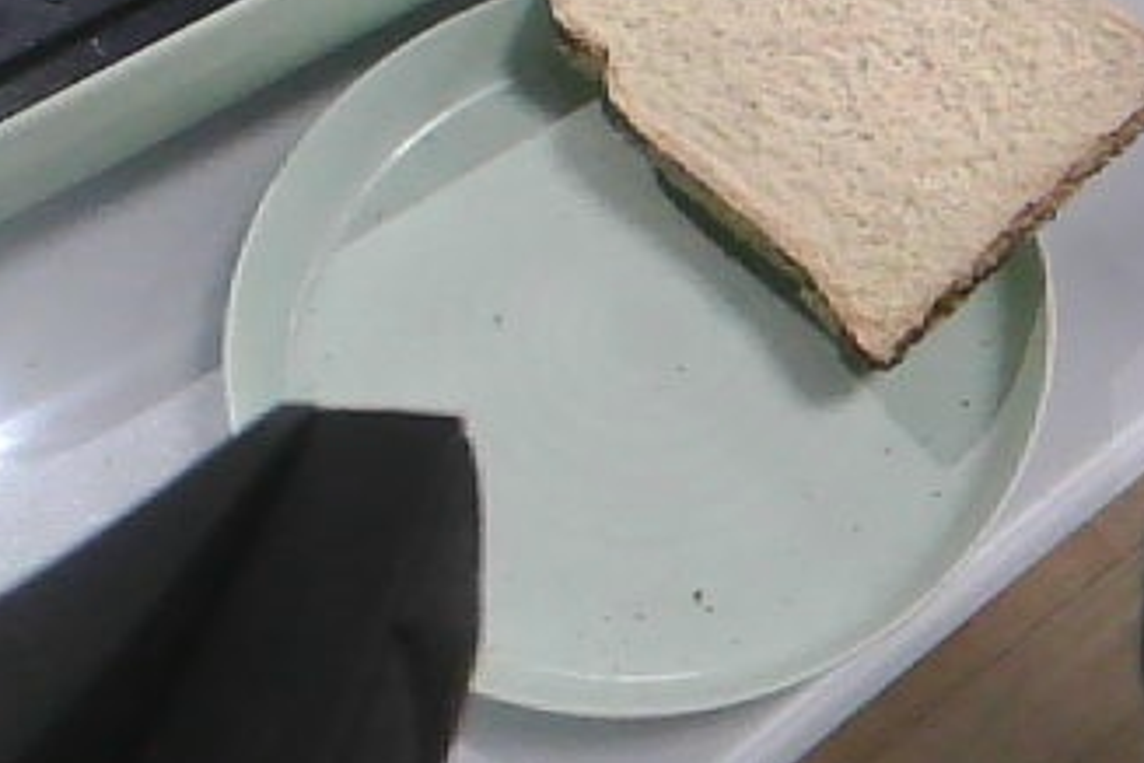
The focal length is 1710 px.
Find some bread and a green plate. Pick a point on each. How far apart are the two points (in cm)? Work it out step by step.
Bread: pixel (841, 57), depth ≈ 41.7 cm
Green plate: pixel (725, 502), depth ≈ 38.2 cm
Difference in the image plane ≈ 10.4 cm
Depth difference = 41.7 − 38.2 = 3.5 cm
Total distance = √(difference in the image plane² + depth difference²) = √(10.4² + 3.5²) = 11.0 cm
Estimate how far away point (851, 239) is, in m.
0.389
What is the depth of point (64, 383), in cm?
39.4
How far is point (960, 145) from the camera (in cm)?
40.3
